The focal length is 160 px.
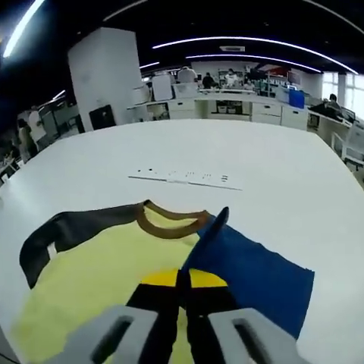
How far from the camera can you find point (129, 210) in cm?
30.7

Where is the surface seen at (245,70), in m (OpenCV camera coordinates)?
(2.247, -4.053, 4.368)

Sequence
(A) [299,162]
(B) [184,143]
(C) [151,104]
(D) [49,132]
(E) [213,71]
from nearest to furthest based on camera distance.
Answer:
1. (A) [299,162]
2. (B) [184,143]
3. (C) [151,104]
4. (D) [49,132]
5. (E) [213,71]

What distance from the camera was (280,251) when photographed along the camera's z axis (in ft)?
0.653

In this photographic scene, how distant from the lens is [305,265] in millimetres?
167

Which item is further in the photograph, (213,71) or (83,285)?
(213,71)

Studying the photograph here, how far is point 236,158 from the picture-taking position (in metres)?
0.448

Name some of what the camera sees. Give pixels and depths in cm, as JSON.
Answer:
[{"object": "blue sleeve", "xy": [259, 265], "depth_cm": 18.1}]

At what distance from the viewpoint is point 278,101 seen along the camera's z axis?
1.824m

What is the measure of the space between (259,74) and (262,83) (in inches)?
18.94

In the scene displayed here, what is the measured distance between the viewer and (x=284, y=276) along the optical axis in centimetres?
15.7

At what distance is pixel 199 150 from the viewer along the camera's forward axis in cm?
51.6

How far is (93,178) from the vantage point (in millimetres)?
459

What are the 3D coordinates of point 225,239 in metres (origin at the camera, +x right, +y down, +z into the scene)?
(0.067, 0.086, 0.225)

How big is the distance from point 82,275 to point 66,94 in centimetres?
365.0

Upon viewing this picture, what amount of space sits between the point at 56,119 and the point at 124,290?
6.351 metres

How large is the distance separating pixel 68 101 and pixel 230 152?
3487 mm

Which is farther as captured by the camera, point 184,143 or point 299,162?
point 184,143
